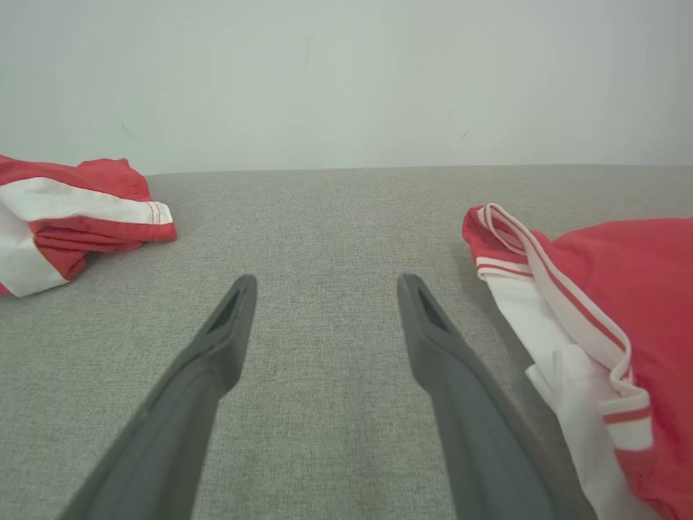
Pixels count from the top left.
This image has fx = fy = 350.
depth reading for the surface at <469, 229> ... 260 mm
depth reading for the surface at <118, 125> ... 581 mm
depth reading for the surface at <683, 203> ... 369 mm
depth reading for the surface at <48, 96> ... 549 mm
